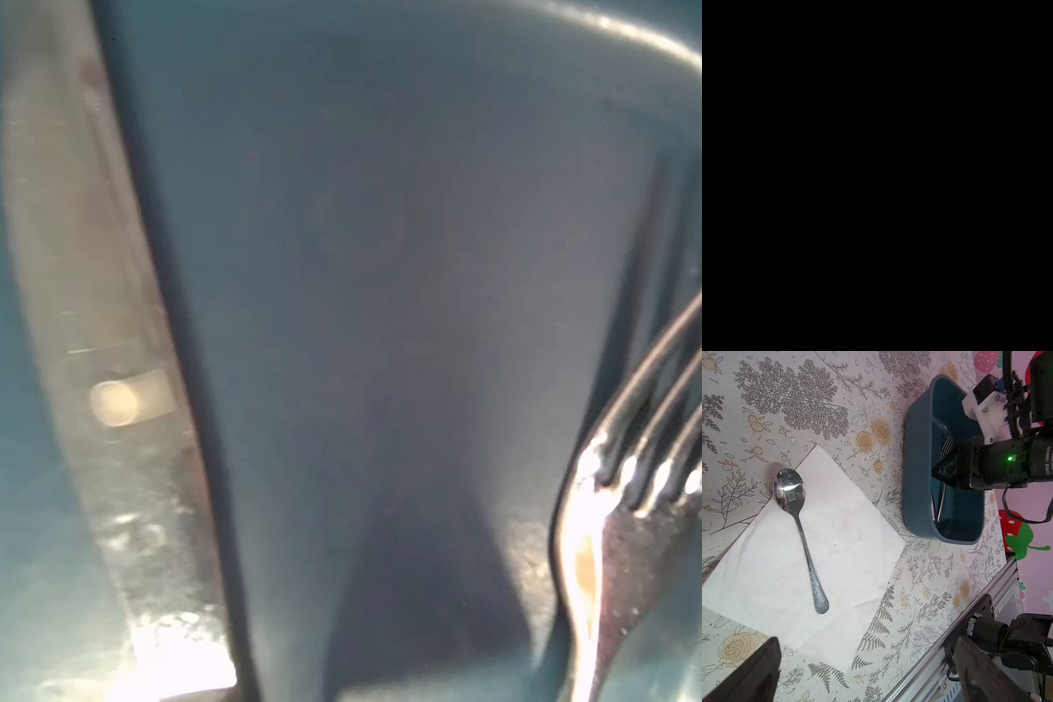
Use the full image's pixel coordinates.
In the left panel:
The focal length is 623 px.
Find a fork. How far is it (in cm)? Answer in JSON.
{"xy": [644, 482], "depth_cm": 9.8}
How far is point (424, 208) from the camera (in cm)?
8.5
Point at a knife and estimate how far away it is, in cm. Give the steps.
Pixel: (98, 327)
Endpoints: (46, 399), (181, 365)
Apparent size = √((181 − 46)² + (399 − 365)²) = 139 px
True size ≈ 1.9 cm
Distance = focal length × true size ÷ apparent size = 623 × 1.9 ÷ 139 = 8.5 cm
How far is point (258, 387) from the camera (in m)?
0.088
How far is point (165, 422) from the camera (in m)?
0.087
